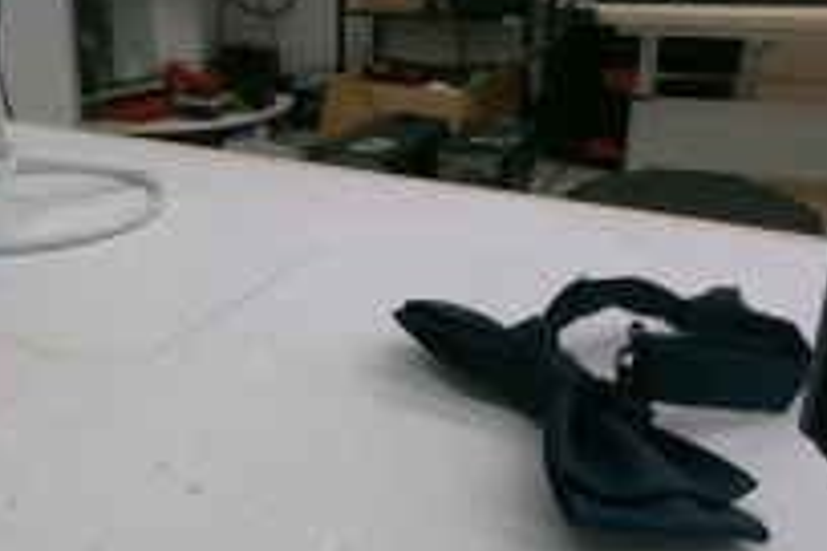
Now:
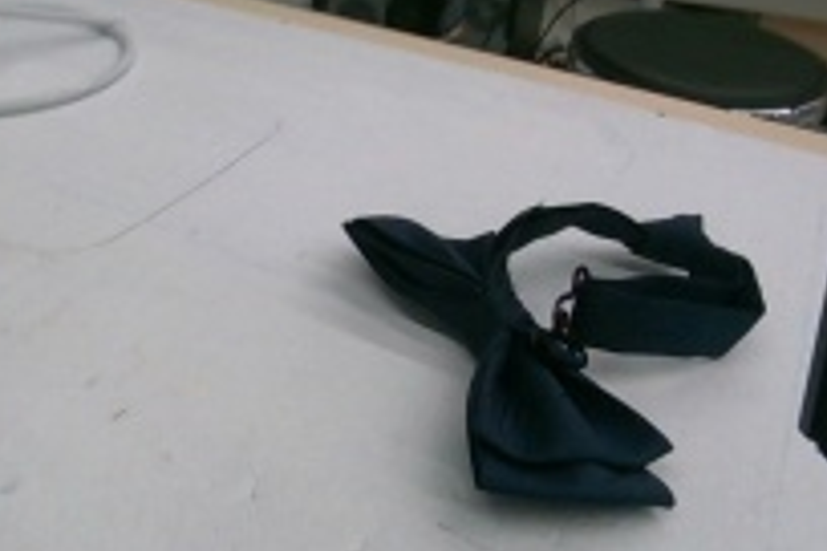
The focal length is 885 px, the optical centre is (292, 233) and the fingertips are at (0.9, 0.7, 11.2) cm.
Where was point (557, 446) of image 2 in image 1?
[642, 480]
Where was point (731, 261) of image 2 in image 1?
[776, 325]
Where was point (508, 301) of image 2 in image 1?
[568, 363]
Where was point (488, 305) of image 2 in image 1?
[547, 368]
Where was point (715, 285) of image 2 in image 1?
[764, 343]
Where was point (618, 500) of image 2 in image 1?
[712, 531]
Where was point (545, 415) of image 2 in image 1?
[625, 454]
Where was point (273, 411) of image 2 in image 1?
[347, 481]
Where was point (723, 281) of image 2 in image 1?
[771, 340]
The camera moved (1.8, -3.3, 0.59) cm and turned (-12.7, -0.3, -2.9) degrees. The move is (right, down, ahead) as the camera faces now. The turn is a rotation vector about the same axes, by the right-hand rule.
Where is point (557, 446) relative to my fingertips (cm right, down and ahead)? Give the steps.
Same point in image 1: (642, 480)
Lens distortion: small
Without the rotation = (642, 480) rotated by (12.7, 0.3, 2.9) degrees = (626, 295)
Parallax in y = 295 - 446 = -151 px
Pixels from centre = 295 - 233 = 62 px
Depth = (focal length · move down - pixels from centre · move ahead) / parallax = (885 · (-3.3) - 62 · 0.59) / (-151) = (-2920.5 - 36.58) / (-151) = -2957.08 / (-151) = 19.6 cm
Right of the camera = (x - centre x) · depth / focal length = (557 - 292) · 19.6 / 885 = 5.9 cm
Down from the camera = (y - centre y) · depth / focal length = (446 - 233) · 19.6 / 885 = 4.7 cm
From the fingertips = (right, down, depth) - fingertips = (5.9, 4.7, 19.6) - (0.9, 0.7, 11.2) = (5.0, 4.0, 8.4) cm
Between the fingers? no
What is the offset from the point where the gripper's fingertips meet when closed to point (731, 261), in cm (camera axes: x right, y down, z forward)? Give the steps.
Same point in image 1: (776, 325)
Lens distortion: small
Without the rotation = (776, 325) rotated by (12.7, 0.3, 2.9) degrees = (781, 153)
Parallax in y = 153 - 261 = -108 px
Pixels from centre = 153 - 233 = -80 px
Depth = (focal length · move down - pixels from centre · move ahead) / parallax = (885 · (-3.3) - (-80) · 0.59) / (-108) = (-2920.5 - (-47.2)) / (-108) = -2873.3 / (-108) = 26.6 cm
Right of the camera = (x - centre x) · depth / focal length = (731 - 292) · 26.6 / 885 = 13.2 cm
Down from the camera = (y - centre y) · depth / focal length = (261 - 233) · 26.6 / 885 = 0.8 cm
From the fingertips = (right, down, depth) - fingertips = (13.2, 0.8, 26.6) - (0.9, 0.7, 11.2) = (12.3, 0.1, 15.4) cm
Between the fingers? no
